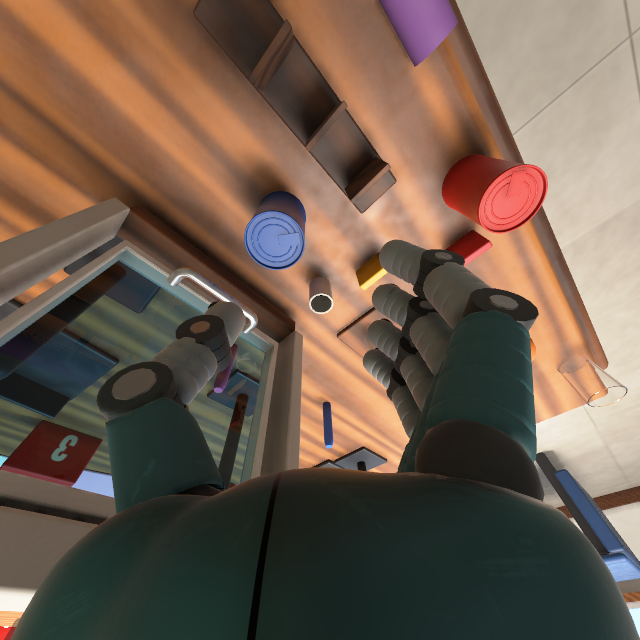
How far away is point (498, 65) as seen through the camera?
84.8cm

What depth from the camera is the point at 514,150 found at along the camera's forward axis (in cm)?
38.1

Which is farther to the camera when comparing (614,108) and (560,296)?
(614,108)

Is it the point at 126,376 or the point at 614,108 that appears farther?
the point at 614,108

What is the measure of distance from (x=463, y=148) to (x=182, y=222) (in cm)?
38.6

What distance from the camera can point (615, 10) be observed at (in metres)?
0.783

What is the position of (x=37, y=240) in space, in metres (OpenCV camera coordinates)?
(-0.232, -0.065, 0.218)

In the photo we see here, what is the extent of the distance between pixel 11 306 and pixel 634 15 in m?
1.733

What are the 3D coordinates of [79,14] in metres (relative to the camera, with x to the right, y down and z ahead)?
(-0.233, -0.296, 0.256)

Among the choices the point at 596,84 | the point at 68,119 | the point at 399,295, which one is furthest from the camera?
the point at 596,84

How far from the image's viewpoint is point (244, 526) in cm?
3.1

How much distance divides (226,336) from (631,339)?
2.434 metres

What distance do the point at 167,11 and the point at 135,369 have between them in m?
0.365

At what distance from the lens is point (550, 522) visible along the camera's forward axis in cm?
3.2

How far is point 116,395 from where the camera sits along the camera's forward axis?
0.282 ft

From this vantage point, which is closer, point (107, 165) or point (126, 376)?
point (126, 376)

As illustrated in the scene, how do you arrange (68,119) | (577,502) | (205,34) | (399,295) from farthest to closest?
(577,502) → (68,119) → (205,34) → (399,295)

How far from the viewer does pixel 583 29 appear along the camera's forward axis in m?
0.805

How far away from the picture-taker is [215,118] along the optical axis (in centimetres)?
30.7

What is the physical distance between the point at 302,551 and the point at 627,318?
7.499 ft

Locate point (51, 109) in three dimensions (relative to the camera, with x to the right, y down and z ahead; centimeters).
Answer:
(-30.2, -23.7, 29.8)

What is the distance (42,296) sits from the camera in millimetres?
209

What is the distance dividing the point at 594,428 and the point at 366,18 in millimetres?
3213
